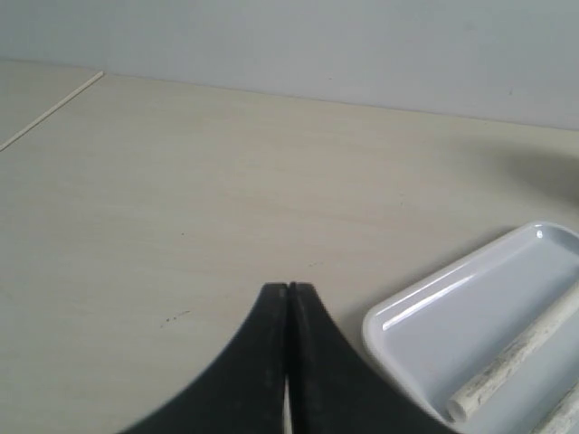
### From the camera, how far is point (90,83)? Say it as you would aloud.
sixty-seven centimetres

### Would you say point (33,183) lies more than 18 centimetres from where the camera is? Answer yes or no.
yes

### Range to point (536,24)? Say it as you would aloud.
fifty-eight centimetres

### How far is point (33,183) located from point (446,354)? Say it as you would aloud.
forty-one centimetres

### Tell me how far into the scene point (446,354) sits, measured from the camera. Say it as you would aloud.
thirty-one centimetres

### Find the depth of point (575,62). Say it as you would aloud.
sixty centimetres

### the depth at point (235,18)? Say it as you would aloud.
sixty-two centimetres

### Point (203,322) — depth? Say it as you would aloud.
thirty-three centimetres

